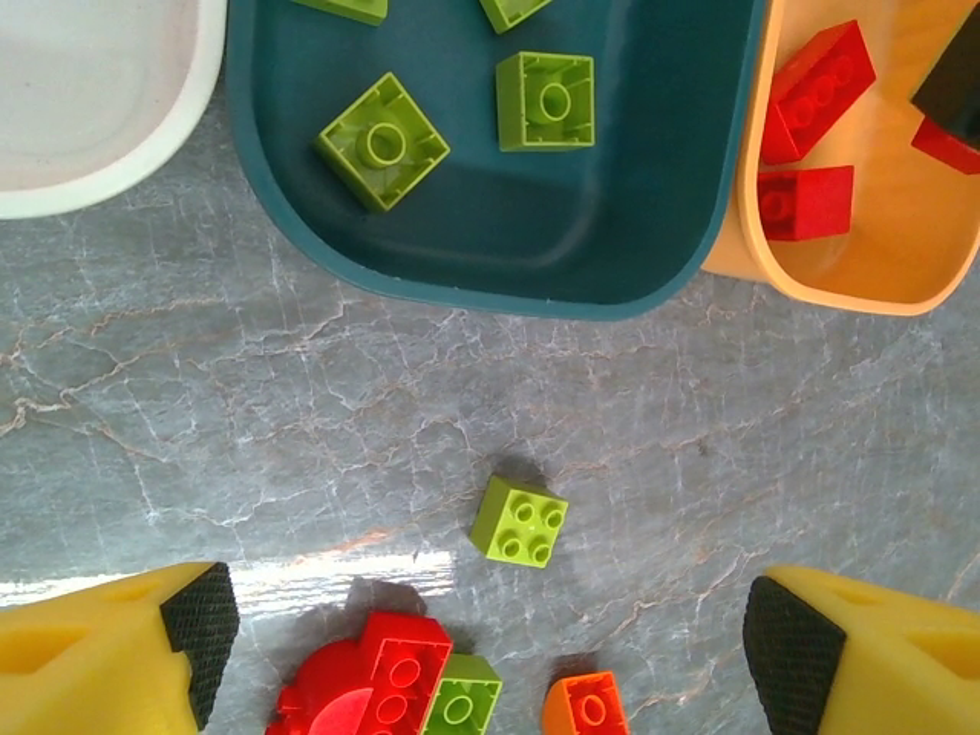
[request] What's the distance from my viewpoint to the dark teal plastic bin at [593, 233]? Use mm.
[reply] 255 mm
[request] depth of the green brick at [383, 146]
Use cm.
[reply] 20.0 cm
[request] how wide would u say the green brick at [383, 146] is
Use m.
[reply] 0.034 m
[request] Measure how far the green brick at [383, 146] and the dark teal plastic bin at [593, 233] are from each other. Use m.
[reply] 0.099 m
